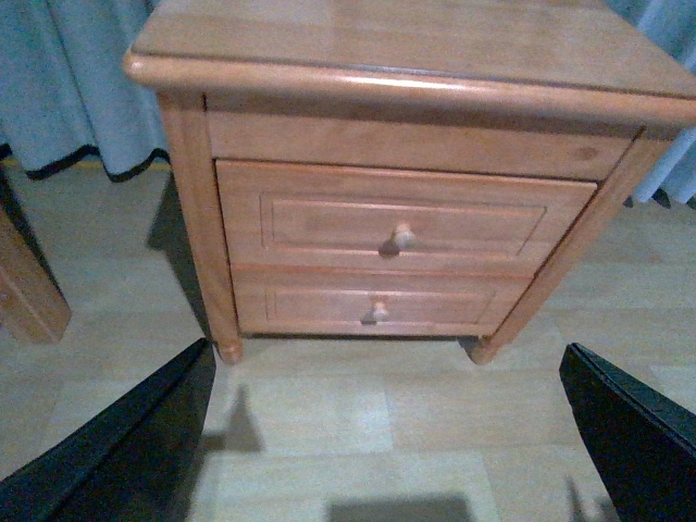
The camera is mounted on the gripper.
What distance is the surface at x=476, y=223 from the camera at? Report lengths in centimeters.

about 44.3 centimeters

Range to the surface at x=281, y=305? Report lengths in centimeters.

about 55.0 centimeters

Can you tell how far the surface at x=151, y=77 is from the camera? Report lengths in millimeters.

about 298 millimeters

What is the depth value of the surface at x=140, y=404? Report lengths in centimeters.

about 7.6 centimeters

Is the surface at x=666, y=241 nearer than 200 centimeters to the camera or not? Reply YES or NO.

YES

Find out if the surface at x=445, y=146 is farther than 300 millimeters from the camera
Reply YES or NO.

YES

